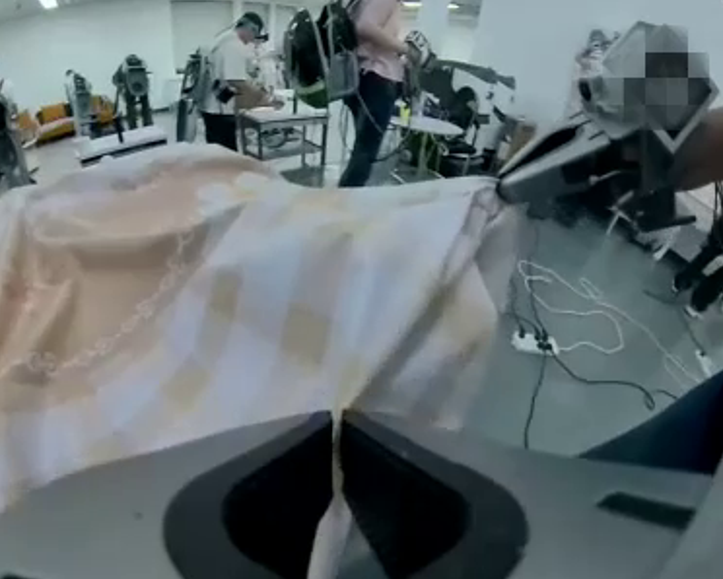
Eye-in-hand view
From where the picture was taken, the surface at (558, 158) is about 21 cm away.
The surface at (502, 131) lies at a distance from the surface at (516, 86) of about 67 cm.
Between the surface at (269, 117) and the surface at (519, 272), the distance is 216 cm.
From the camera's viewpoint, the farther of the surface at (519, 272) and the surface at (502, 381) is the surface at (519, 272).
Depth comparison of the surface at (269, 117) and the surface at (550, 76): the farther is the surface at (550, 76).
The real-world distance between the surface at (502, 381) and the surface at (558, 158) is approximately 115 cm.
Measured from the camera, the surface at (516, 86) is 287 cm away.
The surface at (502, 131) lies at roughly 293 cm from the camera.
